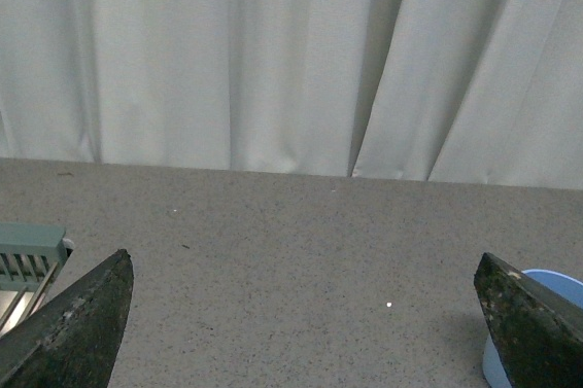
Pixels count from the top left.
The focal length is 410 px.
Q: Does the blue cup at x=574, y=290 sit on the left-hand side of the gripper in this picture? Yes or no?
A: No.
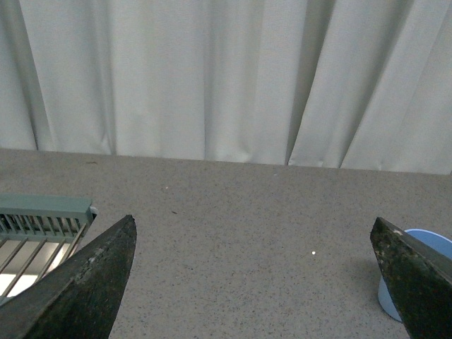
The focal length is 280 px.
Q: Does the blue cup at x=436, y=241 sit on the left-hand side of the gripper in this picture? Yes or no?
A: No.
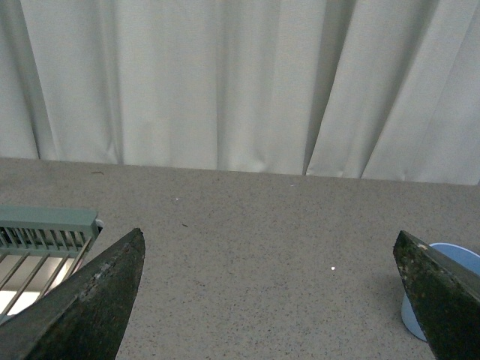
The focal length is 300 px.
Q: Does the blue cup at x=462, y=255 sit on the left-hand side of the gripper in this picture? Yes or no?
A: No.
